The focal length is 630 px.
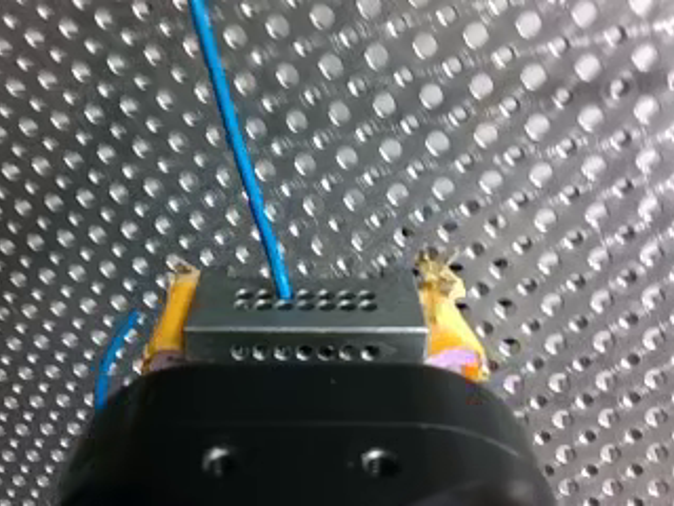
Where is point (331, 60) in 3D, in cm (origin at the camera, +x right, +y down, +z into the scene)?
(-0.2, -8.3, 27.2)

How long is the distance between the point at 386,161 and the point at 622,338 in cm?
13.1

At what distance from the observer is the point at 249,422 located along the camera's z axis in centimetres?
7.7

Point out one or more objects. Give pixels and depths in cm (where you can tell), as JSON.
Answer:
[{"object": "blue cable", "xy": [241, 159]}, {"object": "connector", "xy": [302, 317], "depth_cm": 11.3}]

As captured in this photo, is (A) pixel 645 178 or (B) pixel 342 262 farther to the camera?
(B) pixel 342 262

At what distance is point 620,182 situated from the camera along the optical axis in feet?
0.870

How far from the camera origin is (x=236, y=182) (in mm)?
301

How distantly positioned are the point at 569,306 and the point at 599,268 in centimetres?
2.1

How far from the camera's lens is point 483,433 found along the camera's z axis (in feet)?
0.257

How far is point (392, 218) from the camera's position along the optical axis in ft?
0.954

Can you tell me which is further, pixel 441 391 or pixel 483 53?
pixel 483 53

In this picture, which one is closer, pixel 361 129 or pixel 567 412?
pixel 361 129

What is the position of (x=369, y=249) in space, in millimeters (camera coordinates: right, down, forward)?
(15, -1, 299)

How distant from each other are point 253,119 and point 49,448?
10.12 inches

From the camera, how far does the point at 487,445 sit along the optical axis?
0.076 metres

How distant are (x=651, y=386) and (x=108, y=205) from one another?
27.5 cm

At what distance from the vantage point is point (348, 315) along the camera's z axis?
0.113 metres

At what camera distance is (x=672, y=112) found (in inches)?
9.92
